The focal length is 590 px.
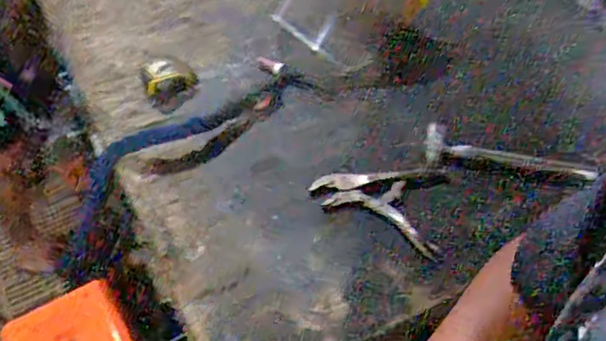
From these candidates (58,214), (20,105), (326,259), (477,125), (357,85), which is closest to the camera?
(326,259)

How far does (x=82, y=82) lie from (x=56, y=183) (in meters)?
0.490

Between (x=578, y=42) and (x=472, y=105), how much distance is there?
17.1 cm

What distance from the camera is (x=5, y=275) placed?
1.566m

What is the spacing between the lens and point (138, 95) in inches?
39.93

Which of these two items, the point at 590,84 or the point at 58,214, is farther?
the point at 58,214

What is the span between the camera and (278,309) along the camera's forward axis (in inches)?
30.57

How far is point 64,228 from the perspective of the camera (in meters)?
1.514

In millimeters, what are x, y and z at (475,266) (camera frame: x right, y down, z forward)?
(239, 133, 812)

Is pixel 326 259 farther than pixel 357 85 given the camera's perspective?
No

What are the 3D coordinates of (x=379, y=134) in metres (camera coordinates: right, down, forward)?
(0.129, -0.061, 0.987)

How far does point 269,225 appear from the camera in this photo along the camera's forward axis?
0.859 m

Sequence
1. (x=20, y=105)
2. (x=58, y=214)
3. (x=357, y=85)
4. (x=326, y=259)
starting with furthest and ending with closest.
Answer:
(x=58, y=214) > (x=20, y=105) > (x=357, y=85) > (x=326, y=259)

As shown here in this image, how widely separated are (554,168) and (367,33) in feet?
1.249

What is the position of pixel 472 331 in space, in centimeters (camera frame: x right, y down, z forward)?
(11.7, 11.1, 40.4)

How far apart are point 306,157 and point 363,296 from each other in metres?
0.328

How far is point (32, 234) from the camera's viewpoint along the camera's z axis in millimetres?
1520

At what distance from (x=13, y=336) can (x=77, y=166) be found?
0.378 m

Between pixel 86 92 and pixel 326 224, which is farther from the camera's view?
pixel 86 92

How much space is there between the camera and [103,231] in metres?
1.518

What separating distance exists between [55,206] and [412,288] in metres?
1.036

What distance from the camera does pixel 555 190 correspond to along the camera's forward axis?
0.868 m

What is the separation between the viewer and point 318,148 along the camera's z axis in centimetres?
103.2
